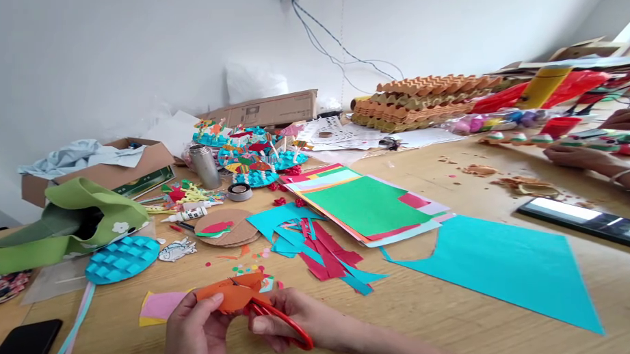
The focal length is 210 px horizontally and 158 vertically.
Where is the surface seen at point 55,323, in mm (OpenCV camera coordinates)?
(-396, 312, 204)

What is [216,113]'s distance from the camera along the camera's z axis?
0.938 meters

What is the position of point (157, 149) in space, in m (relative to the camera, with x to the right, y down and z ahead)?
(-0.475, -0.121, 0.559)

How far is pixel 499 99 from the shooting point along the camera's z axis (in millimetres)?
1136

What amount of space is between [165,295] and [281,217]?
0.306 metres

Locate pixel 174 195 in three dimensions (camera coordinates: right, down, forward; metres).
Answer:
(-0.375, 0.064, 0.500)

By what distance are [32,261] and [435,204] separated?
0.772 meters

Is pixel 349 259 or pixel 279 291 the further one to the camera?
pixel 349 259

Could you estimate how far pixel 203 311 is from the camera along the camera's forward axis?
190mm

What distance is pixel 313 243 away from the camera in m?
0.436

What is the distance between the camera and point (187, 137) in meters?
0.884

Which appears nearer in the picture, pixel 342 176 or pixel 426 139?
pixel 342 176

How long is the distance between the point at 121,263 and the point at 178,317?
9.66 inches

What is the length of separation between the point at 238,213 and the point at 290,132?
0.383 metres

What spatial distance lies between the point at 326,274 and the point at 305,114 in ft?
2.306

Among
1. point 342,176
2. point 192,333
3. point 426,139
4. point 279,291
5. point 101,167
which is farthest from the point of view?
point 426,139

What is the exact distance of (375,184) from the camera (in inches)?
25.24

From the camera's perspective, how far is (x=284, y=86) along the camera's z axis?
94.7 centimetres

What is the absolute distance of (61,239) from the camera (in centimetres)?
23.6

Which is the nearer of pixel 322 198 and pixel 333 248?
pixel 333 248

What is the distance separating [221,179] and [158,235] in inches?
11.88

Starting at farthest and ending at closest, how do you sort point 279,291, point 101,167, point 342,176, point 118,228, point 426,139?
1. point 426,139
2. point 342,176
3. point 101,167
4. point 118,228
5. point 279,291

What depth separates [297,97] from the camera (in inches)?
36.29
